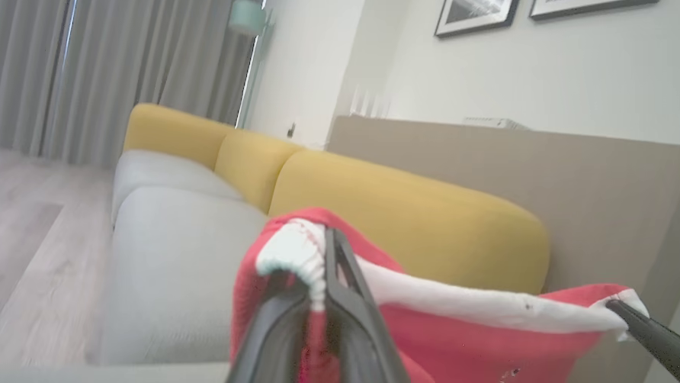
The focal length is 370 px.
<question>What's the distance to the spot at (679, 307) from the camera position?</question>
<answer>93.0 cm.</answer>
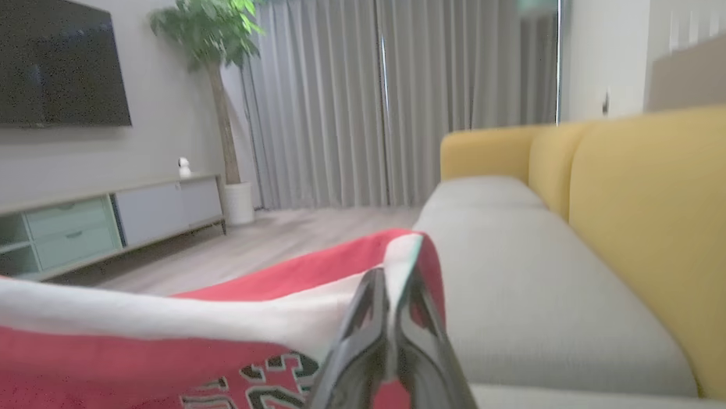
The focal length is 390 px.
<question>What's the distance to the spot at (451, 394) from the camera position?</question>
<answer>6.0 cm.</answer>
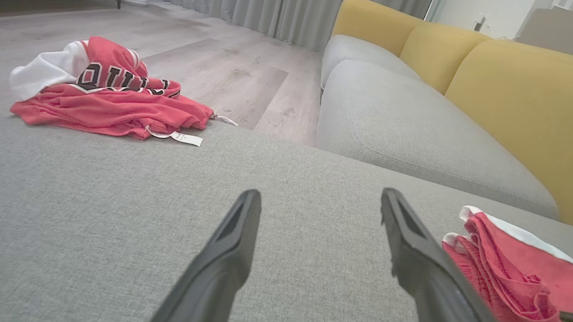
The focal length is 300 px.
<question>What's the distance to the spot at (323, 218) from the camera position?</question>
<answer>29.9 cm.</answer>
